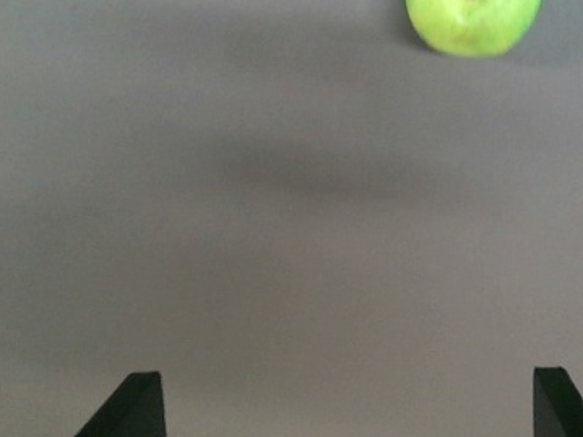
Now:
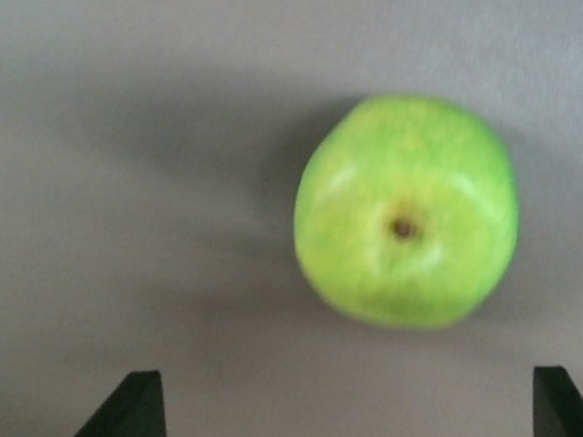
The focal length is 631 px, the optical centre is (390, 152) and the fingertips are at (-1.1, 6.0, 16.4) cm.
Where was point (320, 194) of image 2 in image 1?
out of view
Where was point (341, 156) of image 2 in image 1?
out of view
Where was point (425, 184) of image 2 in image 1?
out of view
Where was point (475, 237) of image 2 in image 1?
out of view
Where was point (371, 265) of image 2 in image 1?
[456, 16]
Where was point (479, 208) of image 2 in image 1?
out of view
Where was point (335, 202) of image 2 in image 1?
out of view
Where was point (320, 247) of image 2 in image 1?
[425, 8]
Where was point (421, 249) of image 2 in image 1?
[485, 1]
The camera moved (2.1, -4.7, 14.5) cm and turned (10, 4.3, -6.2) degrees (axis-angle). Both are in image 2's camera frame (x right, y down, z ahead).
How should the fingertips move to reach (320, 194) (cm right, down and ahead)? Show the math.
Match in image 1: out of view, so can't triangulate
Depth by eye ≈ 20.1 cm
Right of the camera = (x − centre x) × depth ÷ focal length = (320 − 390) × 20.1 ÷ 631 = -2.2 cm
Down from the camera = (y − centre y) × depth ÷ focal length = (194 − 152) × 20.1 ÷ 631 = 1.3 cm
From the fingertips = (right, down, depth) − fingertips = (-2.2, 1.3, 20.1) − (-1.1, 6.0, 16.4) = (-1.1, -4.7, 3.7) cm
Between the fingers? no
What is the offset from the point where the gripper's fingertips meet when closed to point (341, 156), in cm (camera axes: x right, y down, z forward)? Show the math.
Match in image 1: out of view, so can't triangulate
Depth by eye ≈ 20.1 cm
Right of the camera = (x − centre x) × depth ÷ focal length = (341 − 390) × 20.1 ÷ 631 = -1.6 cm
Down from the camera = (y − centre y) × depth ÷ focal length = (156 − 152) × 20.1 ÷ 631 = 0.1 cm
From the fingertips = (right, down, depth) − fingertips = (-1.6, 0.1, 20.1) − (-1.1, 6.0, 16.4) = (-0.5, -5.9, 3.7) cm
Between the fingers? no
